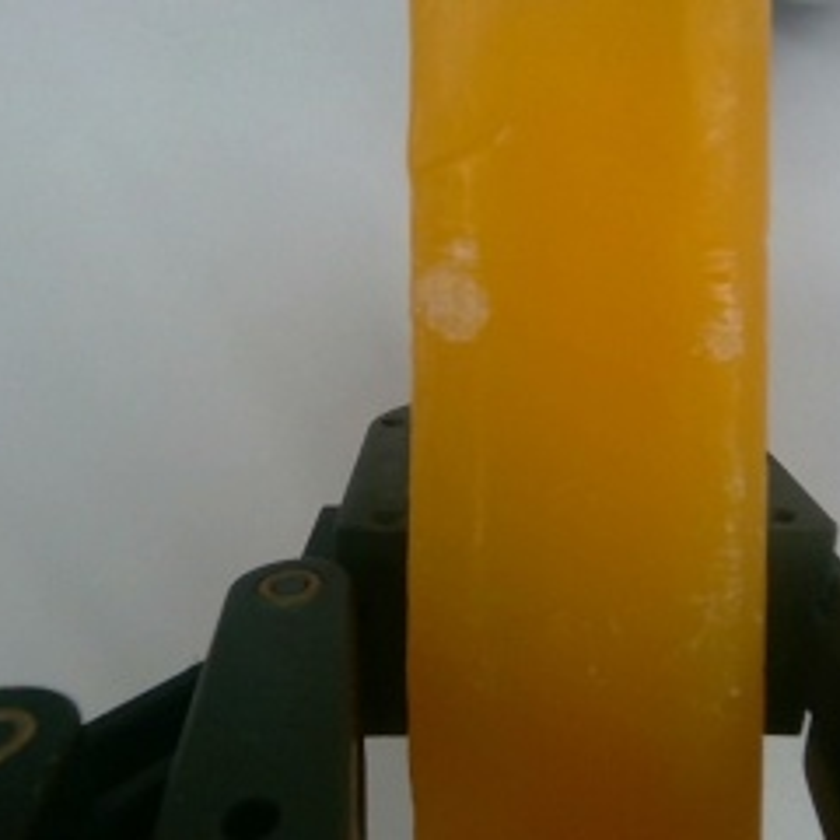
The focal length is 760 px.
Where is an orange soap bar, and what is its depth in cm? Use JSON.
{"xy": [593, 127], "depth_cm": 6.6}
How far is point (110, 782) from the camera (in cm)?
6.5
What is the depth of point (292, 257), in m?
0.19
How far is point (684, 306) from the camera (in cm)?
6.7
